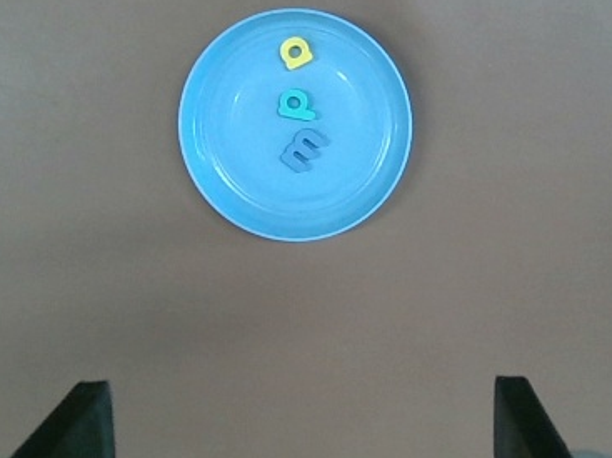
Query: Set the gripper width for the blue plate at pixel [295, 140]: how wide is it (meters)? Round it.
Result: 0.20 m.
